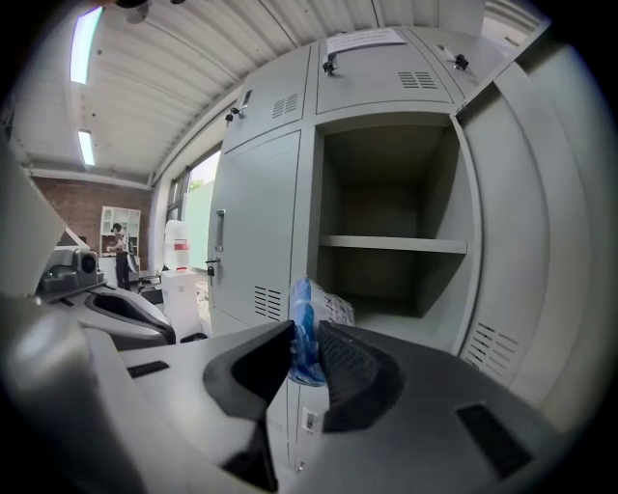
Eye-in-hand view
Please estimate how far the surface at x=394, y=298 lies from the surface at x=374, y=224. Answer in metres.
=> 0.311 m
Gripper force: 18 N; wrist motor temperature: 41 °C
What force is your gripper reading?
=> My gripper force reading is 18 N.
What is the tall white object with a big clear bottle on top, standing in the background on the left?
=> It is a water dispenser.
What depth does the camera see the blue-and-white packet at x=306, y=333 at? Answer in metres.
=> 0.107 m
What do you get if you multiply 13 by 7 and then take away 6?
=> 85
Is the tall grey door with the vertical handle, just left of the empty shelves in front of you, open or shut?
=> It's shut.
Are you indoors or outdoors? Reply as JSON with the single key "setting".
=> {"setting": "indoors"}
